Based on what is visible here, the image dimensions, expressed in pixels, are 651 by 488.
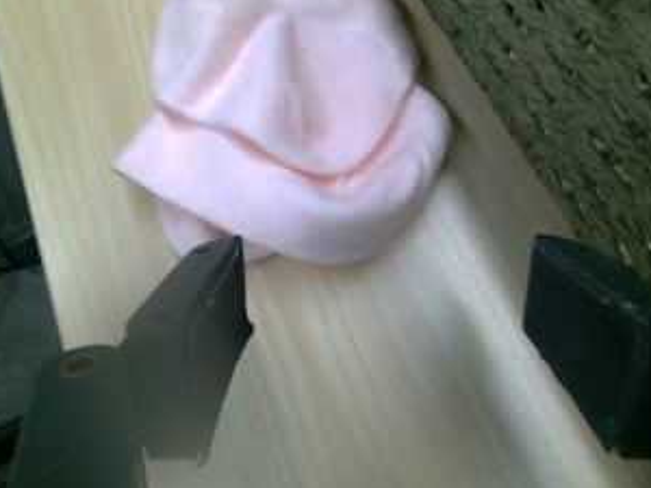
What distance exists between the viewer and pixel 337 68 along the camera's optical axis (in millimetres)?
157

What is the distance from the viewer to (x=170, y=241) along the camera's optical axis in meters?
0.159

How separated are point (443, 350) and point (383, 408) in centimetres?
2.5

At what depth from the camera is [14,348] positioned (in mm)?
249

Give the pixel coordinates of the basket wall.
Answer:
(645,120)

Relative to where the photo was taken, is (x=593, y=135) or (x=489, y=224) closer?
(x=593, y=135)

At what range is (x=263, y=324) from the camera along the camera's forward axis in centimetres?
14.9

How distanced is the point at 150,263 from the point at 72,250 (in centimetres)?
2.9

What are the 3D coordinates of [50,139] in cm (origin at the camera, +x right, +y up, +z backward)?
(-10.2, 3.9, -17.8)

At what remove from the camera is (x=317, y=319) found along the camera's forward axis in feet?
0.481

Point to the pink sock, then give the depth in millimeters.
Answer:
(294,120), 150 millimeters

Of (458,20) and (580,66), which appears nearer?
(580,66)

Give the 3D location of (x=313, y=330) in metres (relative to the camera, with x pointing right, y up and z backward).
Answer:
(-0.004, -0.027, -0.146)

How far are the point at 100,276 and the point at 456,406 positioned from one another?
12.0cm

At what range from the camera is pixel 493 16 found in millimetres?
131

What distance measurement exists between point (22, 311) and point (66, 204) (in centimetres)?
13.4

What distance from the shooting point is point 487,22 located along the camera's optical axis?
0.446 feet

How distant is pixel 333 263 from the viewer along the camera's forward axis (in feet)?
0.489

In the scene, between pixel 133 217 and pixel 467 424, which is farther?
pixel 133 217
